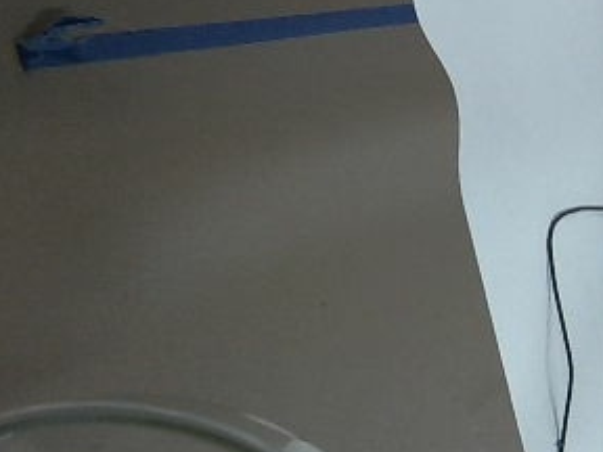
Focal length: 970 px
**Question:** Depth estimate for the point at (132, 321), please. No need to be exact. Answer in a sentence.
**Answer:** The depth of the point at (132, 321) is 36 centimeters.

**Question:** How far away from the viewer does the point at (162, 72) sit? No need to be exact. Answer in a sentence.
**Answer:** Looking through the camera, the point at (162, 72) is about 38 centimeters away.

**Question:** From the camera, how far is the point at (407, 381)? No need to be exact. Answer in a sentence.
**Answer:** The camera sees the point at (407, 381) at a depth of 46 centimeters.

**Question:** Give me the direct distance from the point at (342, 436) to the point at (132, 321). No need to be exact. Answer in a sentence.
**Answer:** The point at (132, 321) lies at a distance from the point at (342, 436) of about 12 centimeters.

**Question:** Does the point at (17, 68) lie beyond 20 centimeters of the camera?
**Answer:** Yes

**Question:** What's the distance between the point at (375, 302) and the point at (407, 381)? No need to be exact. Reply in plain English.
**Answer:** Straight-line distance, the point at (375, 302) to the point at (407, 381): 4 centimeters.

**Question:** Assess if the point at (21, 210) is at a larger distance from the camera than the point at (342, 436).
**Answer:** No

**Question:** Tell me the distance from the viewpoint to the point at (375, 302). No need to be exact. Answer in a sentence.
**Answer:** The point at (375, 302) has a depth from the camera of 45 centimeters.

